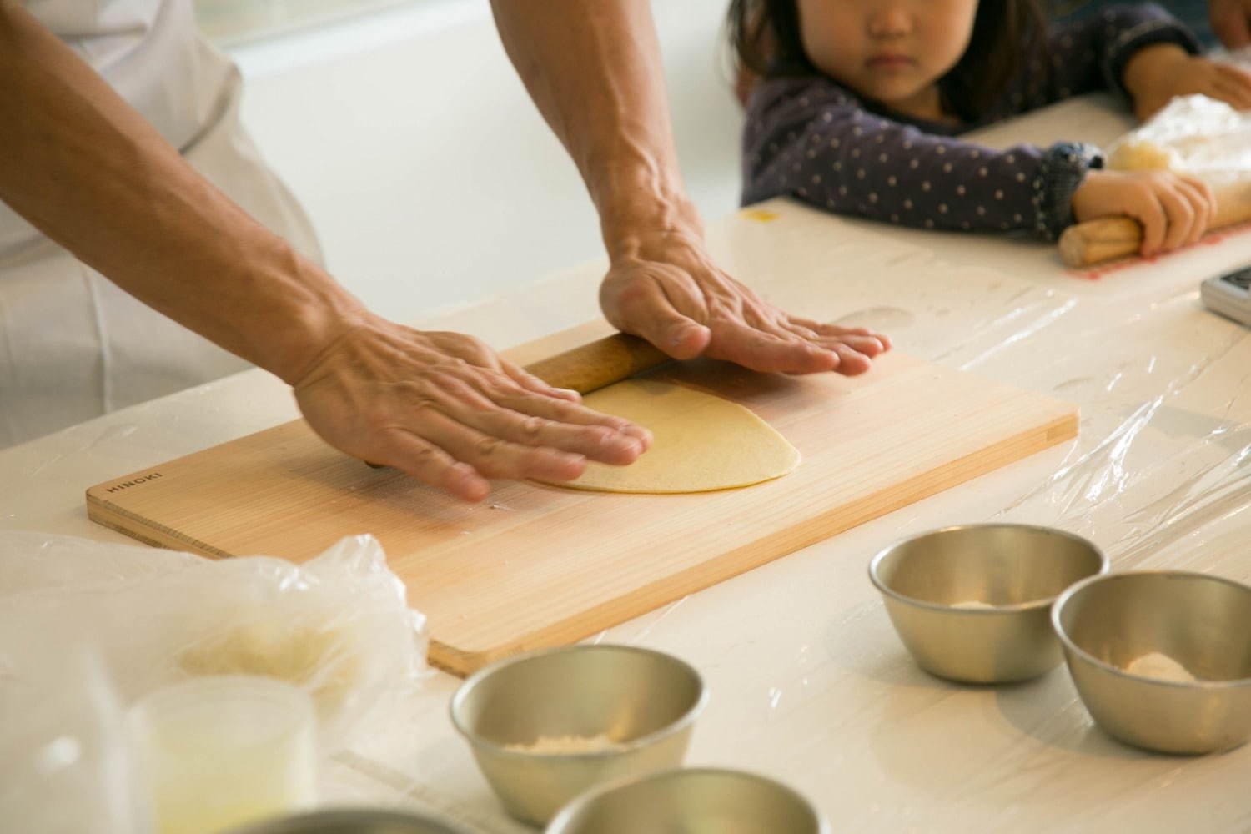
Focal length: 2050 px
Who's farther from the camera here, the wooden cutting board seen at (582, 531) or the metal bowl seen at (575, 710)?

Out of the wooden cutting board seen at (582, 531) and the metal bowl seen at (575, 710), the one further from the camera is the wooden cutting board.

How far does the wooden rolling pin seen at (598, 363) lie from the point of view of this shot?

Seen from the camera, the wooden rolling pin seen at (598, 363) lies at a depth of 1261mm.

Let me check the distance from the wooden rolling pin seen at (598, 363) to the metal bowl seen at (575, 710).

Taking depth into account, the wooden rolling pin seen at (598, 363) and the metal bowl seen at (575, 710) are 392mm apart.

